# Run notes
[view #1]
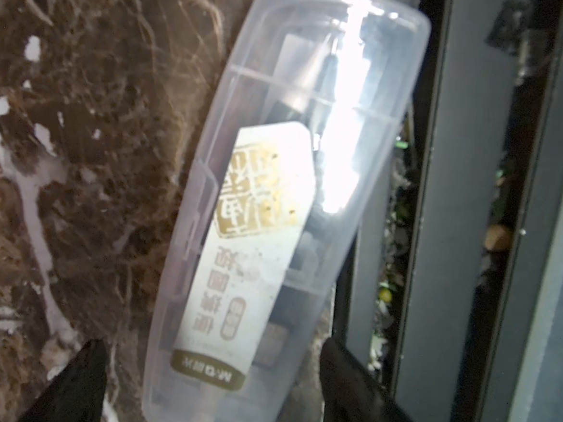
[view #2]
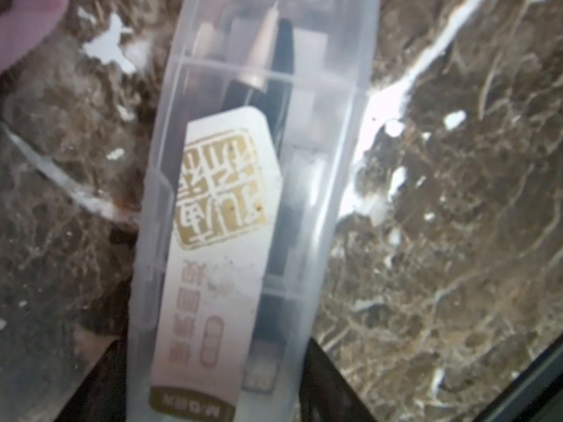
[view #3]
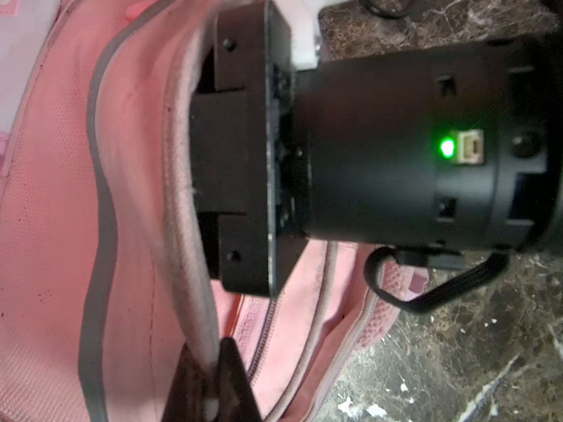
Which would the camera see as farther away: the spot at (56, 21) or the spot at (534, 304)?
the spot at (534, 304)
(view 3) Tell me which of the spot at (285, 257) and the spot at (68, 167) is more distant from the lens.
the spot at (68, 167)
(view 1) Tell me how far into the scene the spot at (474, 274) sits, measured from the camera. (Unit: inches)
4.7 inches
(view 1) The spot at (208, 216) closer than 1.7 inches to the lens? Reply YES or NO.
NO
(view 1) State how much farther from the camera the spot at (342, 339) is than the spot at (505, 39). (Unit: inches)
1.0 inches
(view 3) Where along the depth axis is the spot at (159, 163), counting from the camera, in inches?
3.3 inches
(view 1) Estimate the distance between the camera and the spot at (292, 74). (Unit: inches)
3.0 inches
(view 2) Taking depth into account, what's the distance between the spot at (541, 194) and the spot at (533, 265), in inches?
0.9 inches
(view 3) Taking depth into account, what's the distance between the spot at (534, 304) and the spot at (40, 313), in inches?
15.0 inches
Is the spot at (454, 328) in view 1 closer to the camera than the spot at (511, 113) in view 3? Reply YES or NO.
NO
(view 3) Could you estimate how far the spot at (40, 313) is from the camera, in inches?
5.6 inches
